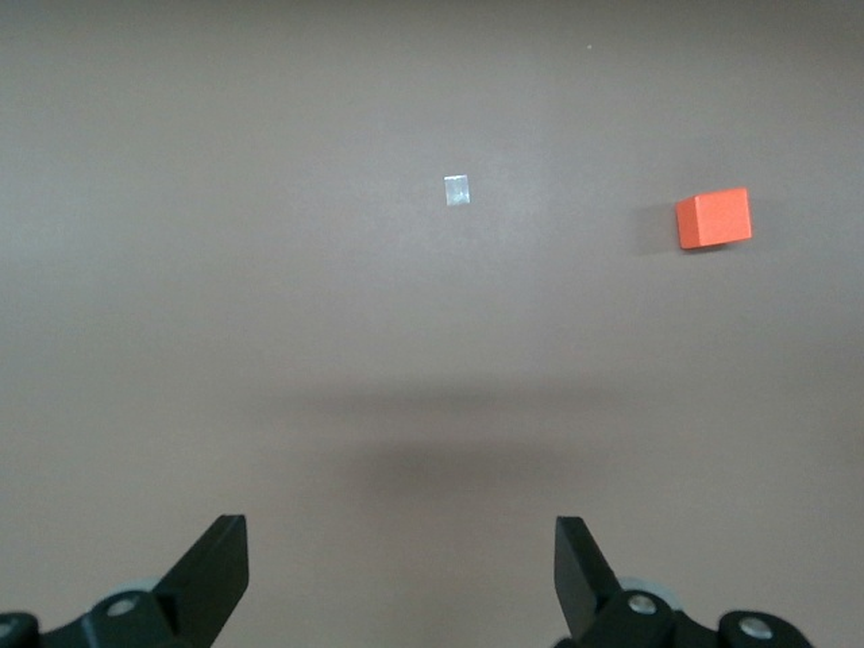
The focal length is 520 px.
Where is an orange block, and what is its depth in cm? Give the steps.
Position in the image: (712, 219)
Edges: (710, 193), (718, 243)
Size in the image = sqrt((718 - 710)**2 + (243 - 193)**2) = 51 px
Physical size ~ 4.8 cm
Depth = focal length * physical size / size in the image = 520 * 4.8 / 51 = 48.9 cm
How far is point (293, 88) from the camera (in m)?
0.552
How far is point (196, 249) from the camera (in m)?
0.573
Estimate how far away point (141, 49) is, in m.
0.556
